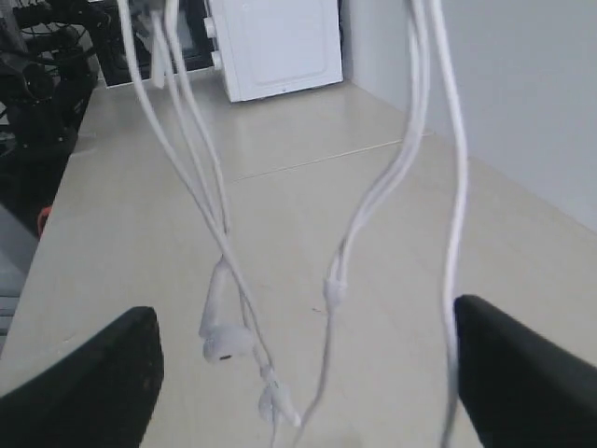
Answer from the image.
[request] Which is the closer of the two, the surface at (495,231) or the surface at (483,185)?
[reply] The surface at (495,231).
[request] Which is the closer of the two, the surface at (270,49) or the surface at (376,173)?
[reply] The surface at (376,173).
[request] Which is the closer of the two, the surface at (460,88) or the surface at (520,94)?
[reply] The surface at (520,94).
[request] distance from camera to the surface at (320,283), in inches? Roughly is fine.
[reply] 21 inches.
